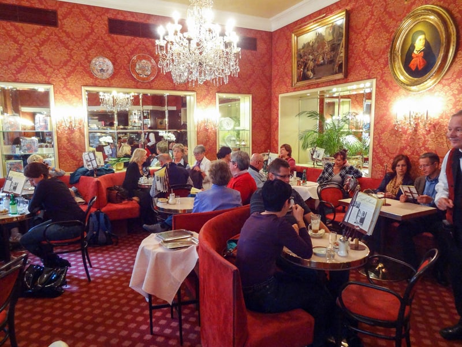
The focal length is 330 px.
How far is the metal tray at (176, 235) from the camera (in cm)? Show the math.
Edge pixels: (156, 237), (192, 232)
Real span ≈ 32.2 cm
Apparent span = √((192 − 156)² + (237 − 232)²) = 36 px
Distance from the camera = focal length × real span ÷ apparent span = 330 × 32.2 ÷ 36 = 295.2 cm
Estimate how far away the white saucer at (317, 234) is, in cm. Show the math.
Edge pixels: (308, 233), (325, 232)
Real span ≈ 14.7 cm
Apparent span = √((325 − 308)² + (233 − 232)²) = 17 px
Distance from the camera = focal length × real span ÷ apparent span = 330 × 14.7 ÷ 17 = 285.4 cm
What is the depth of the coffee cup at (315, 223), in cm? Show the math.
Edge pixels: (316, 214), (314, 233)
Real span ≈ 16.5 cm
Apparent span = √((316 − 314)² + (233 − 214)²) = 19 px
Distance from the camera = focal length × real span ÷ apparent span = 330 × 16.5 ÷ 19 = 286.6 cm
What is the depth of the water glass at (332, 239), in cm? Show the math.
Edge pixels: (332, 231), (332, 247)
Real span ≈ 12.7 cm
Apparent span = 247 − 231 = 16 px
Distance from the camera = focal length × real span ÷ apparent span = 330 × 12.7 ÷ 16 = 261.9 cm
